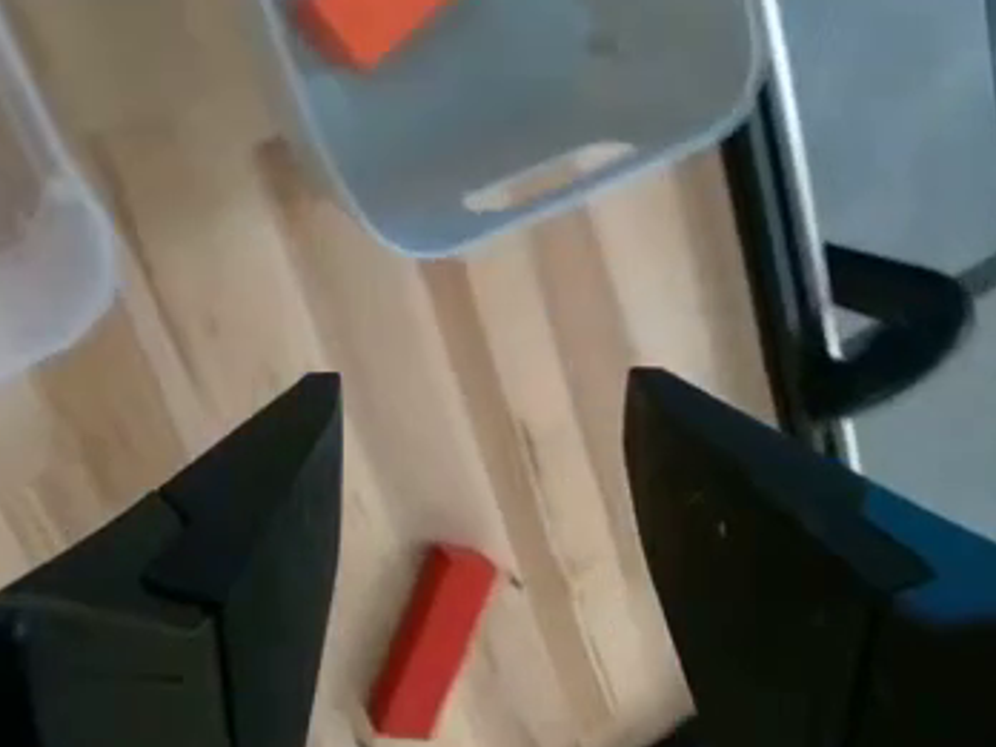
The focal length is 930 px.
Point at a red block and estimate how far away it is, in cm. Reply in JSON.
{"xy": [419, 676], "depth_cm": 35.8}
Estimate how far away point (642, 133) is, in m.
0.30
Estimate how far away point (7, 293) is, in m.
0.29
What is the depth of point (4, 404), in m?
0.29
